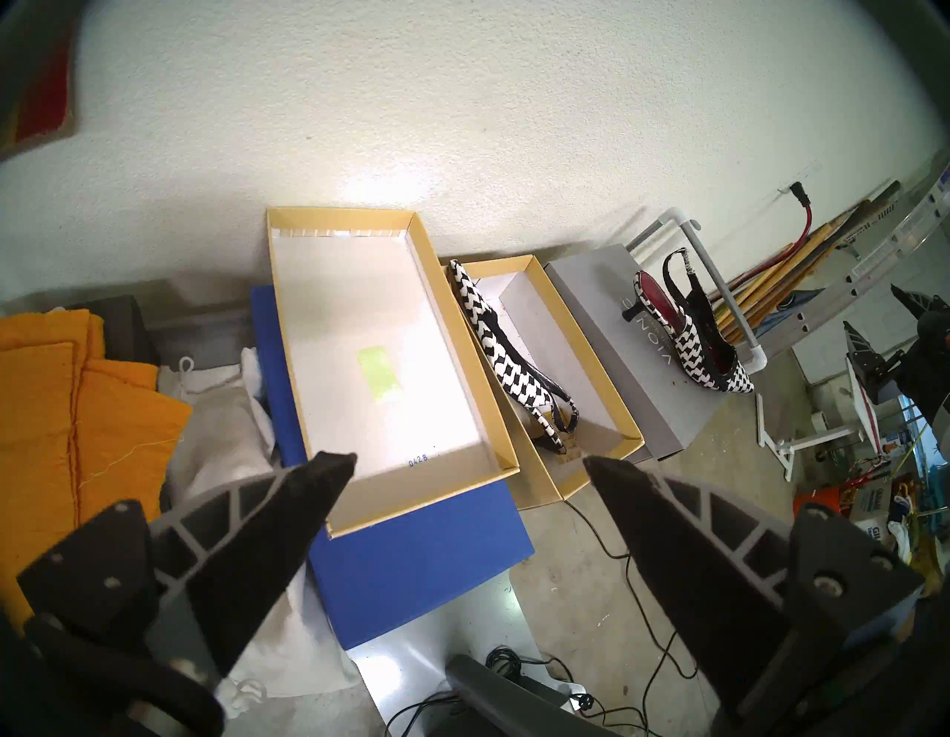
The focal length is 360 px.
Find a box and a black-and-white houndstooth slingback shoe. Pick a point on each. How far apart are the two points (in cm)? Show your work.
Box: pixel (387, 377), depth ≈ 31.1 cm
Black-and-white houndstooth slingback shoe: pixel (532, 390), depth ≈ 38.9 cm
Difference in the image plane ≈ 14.0 cm
Depth difference = 38.9 - 31.1 = 7.8 cm
Straight-line distance = √(difference in the image plane² + depth difference²) = √(14.0² + 7.8²) = 16.0 cm
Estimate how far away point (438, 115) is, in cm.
28.3
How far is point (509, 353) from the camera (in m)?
0.376
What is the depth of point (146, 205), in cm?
23.8
